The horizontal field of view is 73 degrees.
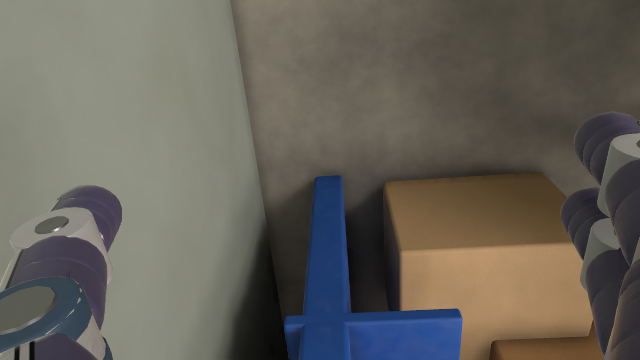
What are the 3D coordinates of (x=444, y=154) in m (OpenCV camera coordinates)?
(0.347, -0.071, 1.203)

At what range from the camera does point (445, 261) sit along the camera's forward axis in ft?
3.075

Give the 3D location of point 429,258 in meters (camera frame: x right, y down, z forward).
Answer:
(0.237, 0.170, 0.935)

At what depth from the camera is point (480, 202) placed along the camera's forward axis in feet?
3.575

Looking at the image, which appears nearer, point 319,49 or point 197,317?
point 197,317

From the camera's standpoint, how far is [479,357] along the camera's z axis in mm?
1063

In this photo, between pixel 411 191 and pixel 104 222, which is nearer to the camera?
pixel 104 222

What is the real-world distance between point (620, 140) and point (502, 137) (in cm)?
116.5

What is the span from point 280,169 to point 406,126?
1.221 ft

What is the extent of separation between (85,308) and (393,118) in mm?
1122

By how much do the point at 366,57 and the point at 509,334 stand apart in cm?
75.8

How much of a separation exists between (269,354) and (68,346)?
1265 millimetres

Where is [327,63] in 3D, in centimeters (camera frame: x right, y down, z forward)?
(1.9, -29.7, 110.0)

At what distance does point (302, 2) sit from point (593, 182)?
94.8cm

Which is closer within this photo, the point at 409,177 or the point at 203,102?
the point at 203,102

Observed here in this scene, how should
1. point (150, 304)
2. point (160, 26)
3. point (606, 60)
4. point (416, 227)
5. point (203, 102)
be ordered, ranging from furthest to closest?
point (606, 60)
point (416, 227)
point (203, 102)
point (160, 26)
point (150, 304)

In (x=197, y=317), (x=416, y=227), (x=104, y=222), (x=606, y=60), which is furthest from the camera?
(x=606, y=60)

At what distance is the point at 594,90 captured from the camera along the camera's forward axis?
1112 mm

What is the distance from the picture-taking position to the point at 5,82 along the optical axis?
327mm

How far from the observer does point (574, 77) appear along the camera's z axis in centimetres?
109.9

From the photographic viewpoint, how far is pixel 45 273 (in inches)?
3.47

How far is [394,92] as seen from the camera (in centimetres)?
112.9

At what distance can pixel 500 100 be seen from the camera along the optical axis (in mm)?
1130
